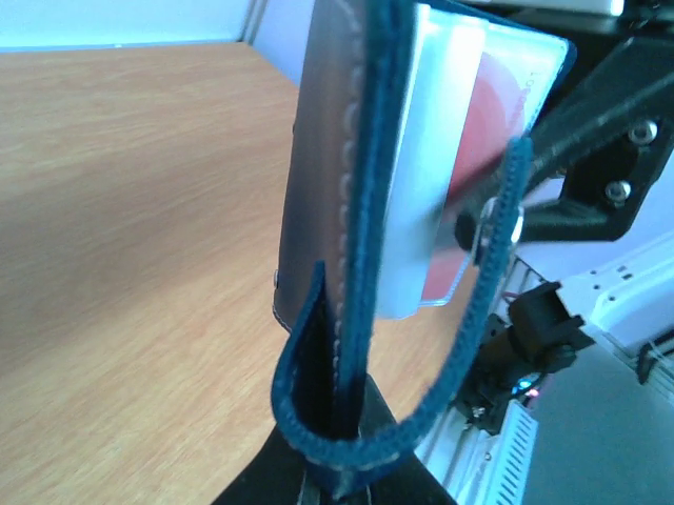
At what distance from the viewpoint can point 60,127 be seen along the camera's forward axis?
19.37 inches

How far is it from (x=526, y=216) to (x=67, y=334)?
37.3 cm

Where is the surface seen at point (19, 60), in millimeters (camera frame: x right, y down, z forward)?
(-409, -246, 532)

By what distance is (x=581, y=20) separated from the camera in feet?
0.46

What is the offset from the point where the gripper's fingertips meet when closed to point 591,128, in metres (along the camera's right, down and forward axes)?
(0.071, -0.067, 0.018)

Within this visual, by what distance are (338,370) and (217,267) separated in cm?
41.3

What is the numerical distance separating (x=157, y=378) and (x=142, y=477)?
0.08m

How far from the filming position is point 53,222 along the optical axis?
1.348 ft

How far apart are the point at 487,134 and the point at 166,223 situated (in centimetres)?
43.3

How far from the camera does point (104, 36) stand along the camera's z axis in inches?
25.69

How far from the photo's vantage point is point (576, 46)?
0.446ft

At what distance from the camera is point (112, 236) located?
431 millimetres

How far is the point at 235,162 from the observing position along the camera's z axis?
599 millimetres

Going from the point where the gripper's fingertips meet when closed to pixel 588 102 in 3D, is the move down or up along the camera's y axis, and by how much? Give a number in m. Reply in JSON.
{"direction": "up", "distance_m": 0.076}

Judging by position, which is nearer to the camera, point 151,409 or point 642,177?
point 642,177

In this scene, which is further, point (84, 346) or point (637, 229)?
point (637, 229)

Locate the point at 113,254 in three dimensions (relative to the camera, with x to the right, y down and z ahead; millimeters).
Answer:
(-225, 5, 419)

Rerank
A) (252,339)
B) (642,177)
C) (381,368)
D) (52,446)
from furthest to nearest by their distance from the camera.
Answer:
(381,368) > (252,339) > (52,446) > (642,177)

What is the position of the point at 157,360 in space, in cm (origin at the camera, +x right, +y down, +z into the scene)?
(-16.0, 10.1, 37.2)

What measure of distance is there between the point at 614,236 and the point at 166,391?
349mm

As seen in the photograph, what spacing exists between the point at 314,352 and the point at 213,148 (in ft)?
1.86

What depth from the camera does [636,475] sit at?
552mm

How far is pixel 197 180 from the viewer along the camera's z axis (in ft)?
1.77

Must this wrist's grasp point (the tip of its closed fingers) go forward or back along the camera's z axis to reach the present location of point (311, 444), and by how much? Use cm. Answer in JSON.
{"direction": "back", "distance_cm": 3.7}

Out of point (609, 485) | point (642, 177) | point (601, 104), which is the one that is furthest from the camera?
point (609, 485)

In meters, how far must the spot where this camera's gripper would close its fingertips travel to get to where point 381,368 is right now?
0.40
